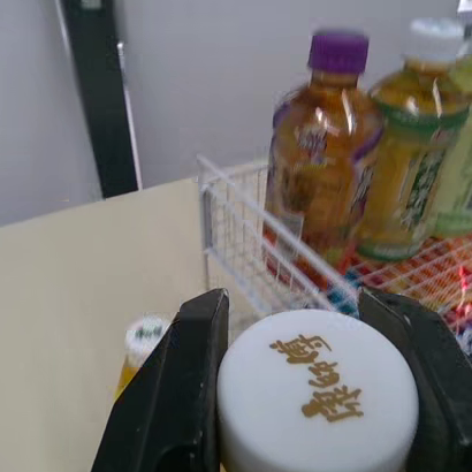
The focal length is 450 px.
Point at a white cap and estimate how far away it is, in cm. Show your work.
Position in the image: (318, 391)
Endpoints: (220, 420), (416, 420)
Apparent span = 416 - 220 = 196 px
Actual span ~ 2.9 cm
Depth = focal length * actual span / apparent span = 450 * 2.9 / 196 = 6.7 cm
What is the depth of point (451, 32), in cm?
23.5
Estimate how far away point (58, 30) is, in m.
0.630
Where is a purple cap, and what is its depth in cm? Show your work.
Position in the image: (339, 52)
Endpoints: (310, 51), (366, 51)
Apparent span = 366 - 310 = 56 px
Actual span ~ 2.8 cm
Depth = focal length * actual span / apparent span = 450 * 2.8 / 56 = 22.5 cm
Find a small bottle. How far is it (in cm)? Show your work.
Position in the image: (423, 107)
Endpoints: (404, 258), (426, 18)
Apparent span = sqrt((426 - 404)**2 + (258 - 18)**2) = 241 px
Actual span ~ 14.2 cm
Depth = focal length * actual span / apparent span = 450 * 14.2 / 241 = 26.5 cm
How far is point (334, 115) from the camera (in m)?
0.232
